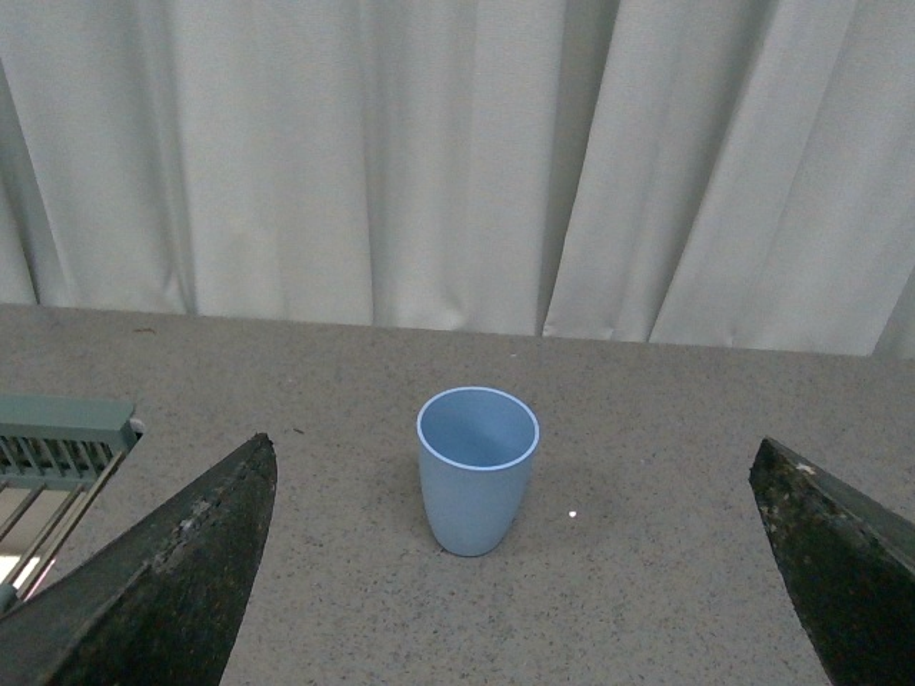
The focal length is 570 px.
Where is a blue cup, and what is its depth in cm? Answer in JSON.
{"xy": [478, 432], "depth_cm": 41.8}
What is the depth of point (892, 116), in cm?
52.4
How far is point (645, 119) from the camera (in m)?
0.52
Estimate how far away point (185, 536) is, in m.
0.07
